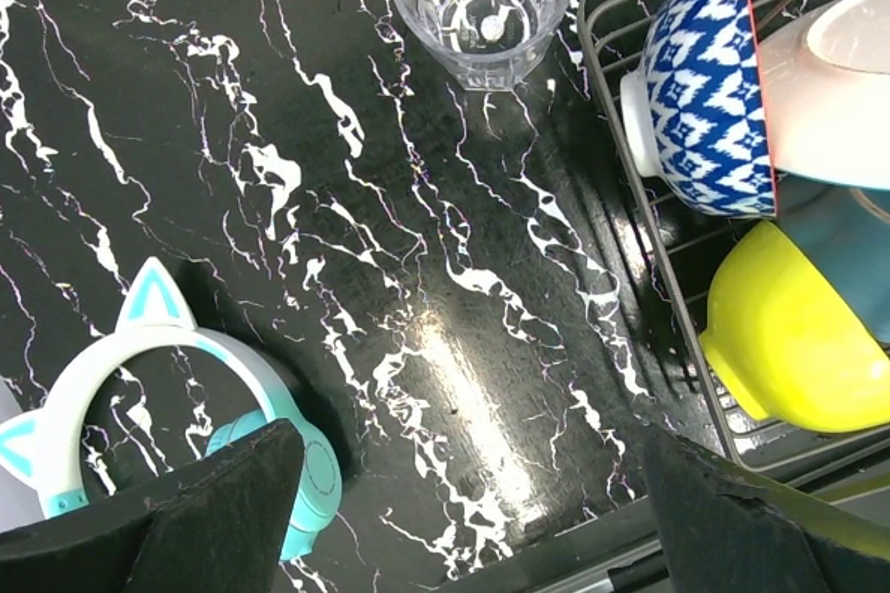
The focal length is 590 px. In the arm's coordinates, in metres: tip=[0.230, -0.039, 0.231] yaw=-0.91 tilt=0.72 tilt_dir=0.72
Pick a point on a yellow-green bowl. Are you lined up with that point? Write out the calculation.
Yellow-green bowl: at (784, 343)
Spot straight below the gripper: (496, 335)
Offset right in the image ≈ 0.125 m
Offset up in the image ≈ 0.011 m
Image right, in the arm's axes = (cos(yaw), sin(yaw)) = (cos(-0.91), sin(-0.91)) = (0.614, -0.790)
Image up, in the arm's axes = (-sin(yaw), cos(yaw)) = (0.790, 0.614)
Move = offset right × image right + offset up × image up = 0.125 × (0.614, -0.790) + 0.011 × (0.790, 0.614) = (0.085, -0.092) m
Goal = tip + move = (0.230, -0.039) + (0.085, -0.092) = (0.315, -0.131) m
Length of the move = √(0.085² + (-0.092)²) = 0.125 m
Lined up (within 0.02 m)? 0.125 ≥ 0.02, so no
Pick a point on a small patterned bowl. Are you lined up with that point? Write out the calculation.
Small patterned bowl: at (694, 119)
Spot straight below the gripper: (496, 335)
Offset right in the image ≈ 0.081 m
Offset up in the image ≈ 0.102 m
Image right, in the arm's axes = (cos(yaw), sin(yaw)) = (cos(-0.91), sin(-0.91)) = (0.614, -0.790)
Image up, in the arm's axes = (-sin(yaw), cos(yaw)) = (0.790, 0.614)
Move = offset right × image right + offset up × image up = 0.081 × (0.614, -0.790) + 0.102 × (0.790, 0.614) = (0.130, -0.001) m
Goal = tip + move = (0.230, -0.039) + (0.130, -0.001) = (0.360, -0.040) m
Length of the move = √(0.130² + (-0.001)²) = 0.130 m
Lined up (within 0.02 m)? 0.130 ≥ 0.02, so no
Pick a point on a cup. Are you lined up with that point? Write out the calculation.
Cup: at (487, 38)
Spot straight below the gripper: (496, 335)
Offset right in the image ≈ -0.008 m
Offset up in the image ≈ 0.174 m
Image right, in the arm's axes = (cos(yaw), sin(yaw)) = (cos(-0.91), sin(-0.91)) = (0.614, -0.790)
Image up, in the arm's axes = (-sin(yaw), cos(yaw)) = (0.790, 0.614)
Move = offset right × image right + offset up × image up = -0.008 × (0.614, -0.790) + 0.174 × (0.790, 0.614) = (0.133, 0.113) m
Goal = tip + move = (0.230, -0.039) + (0.133, 0.113) = (0.363, 0.074) m
Length of the move = √(0.133² + 0.113²) = 0.175 m
Lined up (within 0.02 m)? 0.175 ≥ 0.02, so no
